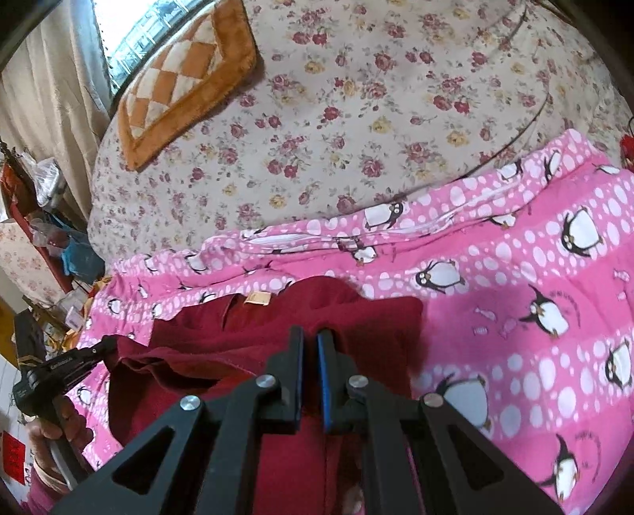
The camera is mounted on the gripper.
Q: What's the depth of the spot at pixel (368, 241) in this frame?
A: 29.5 centimeters
Q: Where in the image do you see a floral bed cover, and how far from the camera (in cm)?
A: (376, 119), 26.1 centimeters
Q: Need depth of the spot at pixel (259, 378) from the camera.
A: 7.9 centimeters
Q: Checking: how far is the orange checked cushion from my camera right now?
A: 28.6 centimeters
Q: Is a small tan label in the frame?
A: Yes
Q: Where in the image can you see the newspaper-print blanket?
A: I'd need a view that shows the newspaper-print blanket, and this one doesn't.
